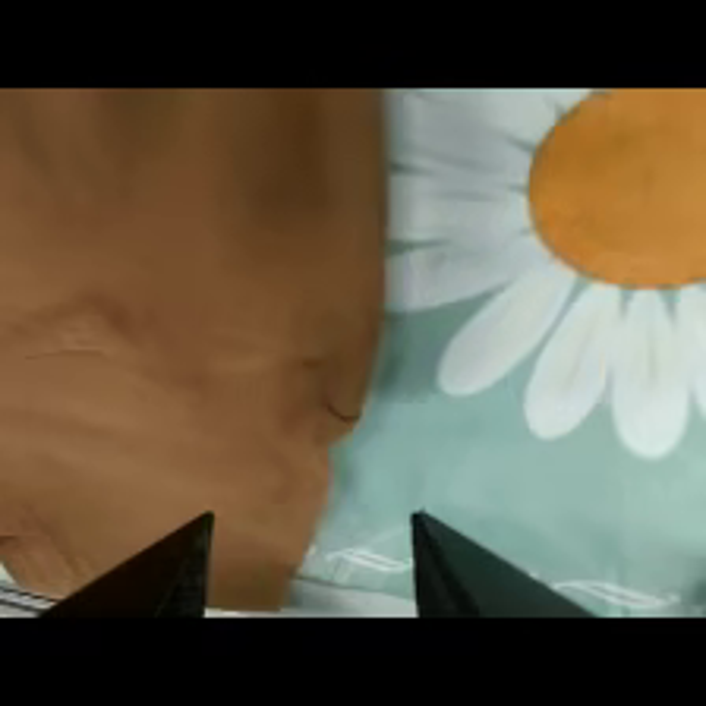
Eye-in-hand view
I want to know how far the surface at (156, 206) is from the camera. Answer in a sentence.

The distance from the camera to the surface at (156, 206) is 17.5 cm.

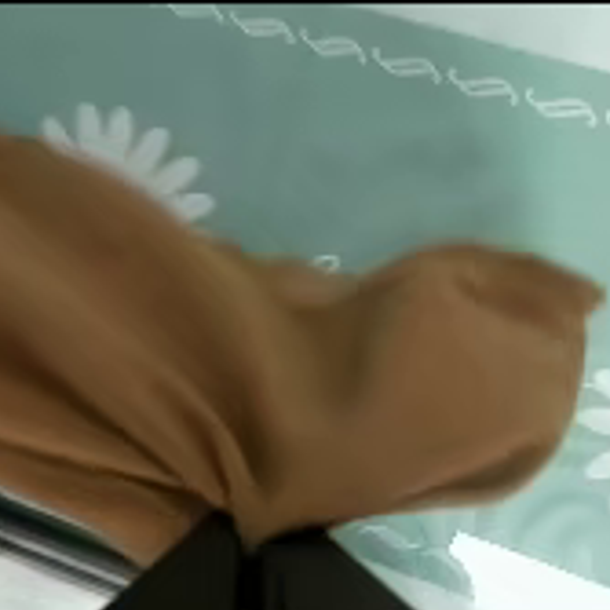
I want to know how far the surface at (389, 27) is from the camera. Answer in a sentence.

The distance from the camera to the surface at (389, 27) is 41.1 cm.

